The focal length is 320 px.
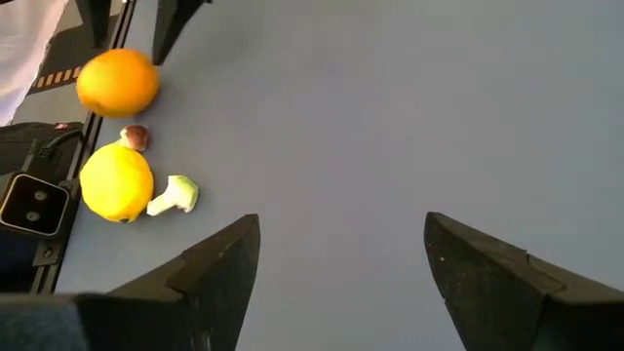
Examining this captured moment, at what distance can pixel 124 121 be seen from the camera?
32.1 centimetres

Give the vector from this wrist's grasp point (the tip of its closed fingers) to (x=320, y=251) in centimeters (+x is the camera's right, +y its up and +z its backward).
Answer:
(-0.5, -3.4, -10.6)

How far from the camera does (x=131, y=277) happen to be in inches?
9.49

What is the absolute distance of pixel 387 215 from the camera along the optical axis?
214mm

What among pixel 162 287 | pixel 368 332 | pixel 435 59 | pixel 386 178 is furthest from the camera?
pixel 435 59

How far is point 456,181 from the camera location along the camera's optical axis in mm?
213

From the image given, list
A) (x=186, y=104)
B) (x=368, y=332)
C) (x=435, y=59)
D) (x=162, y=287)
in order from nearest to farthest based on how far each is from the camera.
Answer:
(x=162, y=287)
(x=368, y=332)
(x=435, y=59)
(x=186, y=104)

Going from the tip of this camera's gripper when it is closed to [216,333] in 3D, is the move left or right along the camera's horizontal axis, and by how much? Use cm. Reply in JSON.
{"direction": "left", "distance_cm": 3.2}

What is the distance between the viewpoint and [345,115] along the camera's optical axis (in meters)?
0.259

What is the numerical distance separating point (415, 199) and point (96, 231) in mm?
262

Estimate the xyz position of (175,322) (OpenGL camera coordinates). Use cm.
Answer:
(-2.4, -2.7, -5.6)

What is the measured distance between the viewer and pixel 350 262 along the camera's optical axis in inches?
8.13

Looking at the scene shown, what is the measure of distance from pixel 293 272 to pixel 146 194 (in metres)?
0.135

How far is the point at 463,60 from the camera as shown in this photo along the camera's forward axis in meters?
0.255

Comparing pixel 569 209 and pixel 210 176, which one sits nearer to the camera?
pixel 569 209

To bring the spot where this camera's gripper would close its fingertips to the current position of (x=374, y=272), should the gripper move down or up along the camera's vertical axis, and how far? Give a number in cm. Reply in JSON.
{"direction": "down", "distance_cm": 4.4}

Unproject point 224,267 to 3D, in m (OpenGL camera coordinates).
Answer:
(-0.021, -0.023, -0.076)

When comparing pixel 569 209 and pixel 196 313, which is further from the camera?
pixel 569 209

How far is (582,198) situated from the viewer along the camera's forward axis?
190 mm

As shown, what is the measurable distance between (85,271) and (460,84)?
334 millimetres

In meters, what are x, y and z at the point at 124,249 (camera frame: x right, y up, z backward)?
(-0.151, -0.061, -0.254)

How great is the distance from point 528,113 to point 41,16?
257.4 cm

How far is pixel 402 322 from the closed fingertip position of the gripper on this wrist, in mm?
110

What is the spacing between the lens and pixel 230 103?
0.296 m

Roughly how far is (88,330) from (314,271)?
180 mm

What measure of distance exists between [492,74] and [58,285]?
38.2 centimetres

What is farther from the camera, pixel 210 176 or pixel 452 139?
pixel 210 176
